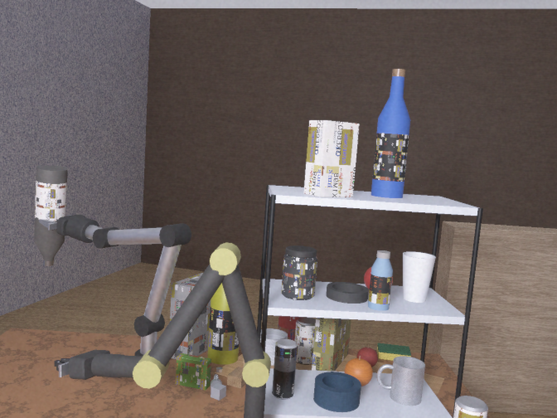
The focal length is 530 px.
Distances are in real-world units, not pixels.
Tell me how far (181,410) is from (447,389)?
71.0 centimetres

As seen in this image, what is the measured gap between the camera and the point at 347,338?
5.187 feet

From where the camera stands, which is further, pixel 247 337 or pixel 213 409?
pixel 213 409

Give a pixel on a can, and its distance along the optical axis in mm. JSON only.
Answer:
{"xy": [284, 369], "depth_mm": 1250}

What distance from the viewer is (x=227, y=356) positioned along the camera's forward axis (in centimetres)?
147.4

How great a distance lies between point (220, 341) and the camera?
4.809 ft

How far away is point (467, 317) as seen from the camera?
118.4cm

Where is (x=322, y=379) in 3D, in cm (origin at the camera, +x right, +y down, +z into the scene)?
(10.8, 41.5, 128.6)

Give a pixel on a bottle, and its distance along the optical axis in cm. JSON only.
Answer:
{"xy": [50, 209], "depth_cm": 159.2}

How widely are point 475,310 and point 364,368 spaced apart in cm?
155.9

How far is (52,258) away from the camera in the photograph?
1663mm

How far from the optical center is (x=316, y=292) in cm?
130.4

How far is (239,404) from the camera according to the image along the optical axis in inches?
49.71

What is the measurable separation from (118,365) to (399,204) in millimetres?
659

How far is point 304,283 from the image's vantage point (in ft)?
3.995

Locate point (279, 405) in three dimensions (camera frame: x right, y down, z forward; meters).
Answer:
(0.003, 0.460, 1.233)

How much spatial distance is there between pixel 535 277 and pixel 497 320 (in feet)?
0.949

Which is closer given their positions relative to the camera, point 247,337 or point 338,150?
point 247,337

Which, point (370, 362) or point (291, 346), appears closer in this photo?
point (291, 346)
